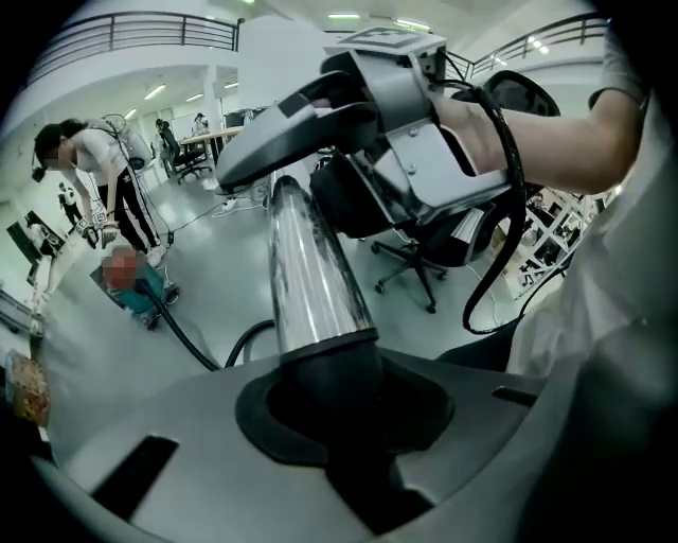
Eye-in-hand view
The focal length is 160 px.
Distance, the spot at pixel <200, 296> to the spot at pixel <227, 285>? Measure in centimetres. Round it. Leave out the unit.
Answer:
20
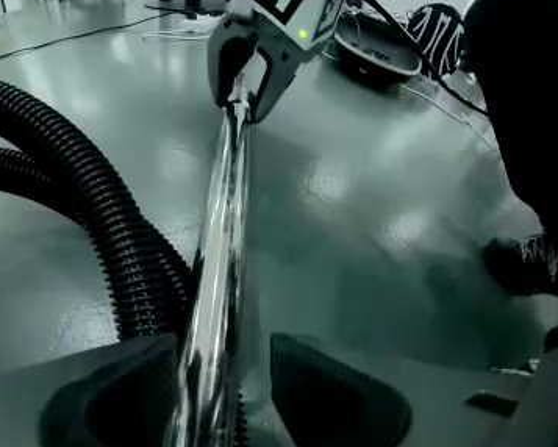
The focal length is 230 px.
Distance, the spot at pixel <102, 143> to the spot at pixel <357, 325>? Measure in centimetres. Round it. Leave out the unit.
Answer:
38
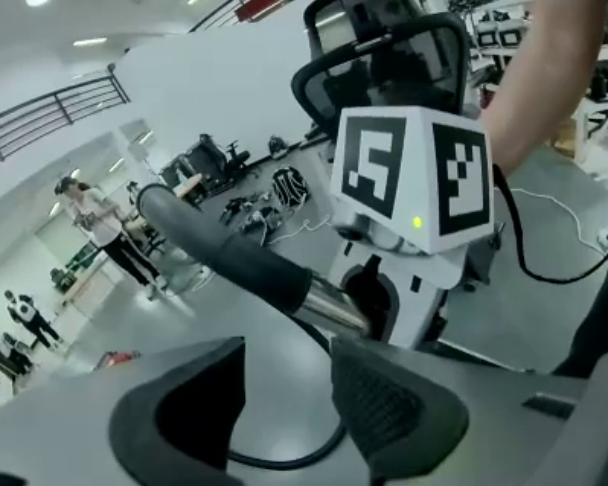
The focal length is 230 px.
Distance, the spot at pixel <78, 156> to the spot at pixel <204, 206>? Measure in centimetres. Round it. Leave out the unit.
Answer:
297
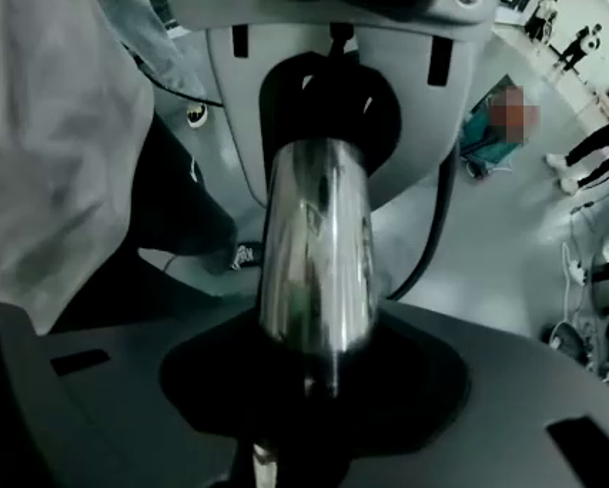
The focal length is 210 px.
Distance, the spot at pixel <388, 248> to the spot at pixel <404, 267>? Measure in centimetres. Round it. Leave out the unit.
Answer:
11
